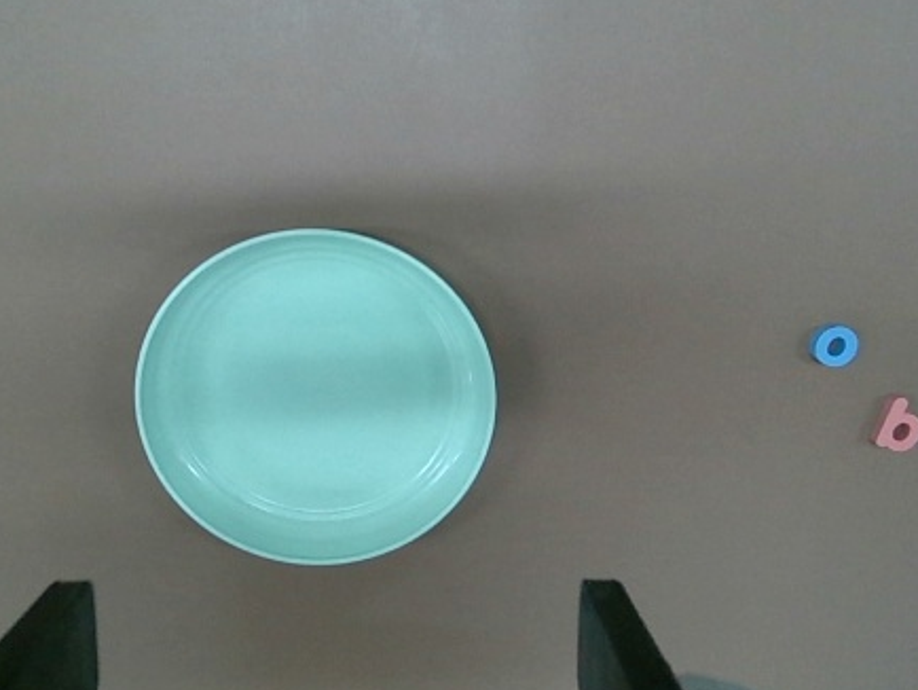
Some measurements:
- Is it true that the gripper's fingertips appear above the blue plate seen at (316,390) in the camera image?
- No.
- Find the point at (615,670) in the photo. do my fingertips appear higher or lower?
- In the photo, the fingertips appear higher than the point at (615,670).
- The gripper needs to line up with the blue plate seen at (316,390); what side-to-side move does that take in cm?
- 3.4 centimeters left, more or less.
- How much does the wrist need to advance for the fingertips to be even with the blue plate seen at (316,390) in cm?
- Around 30.9 centimeters to go.
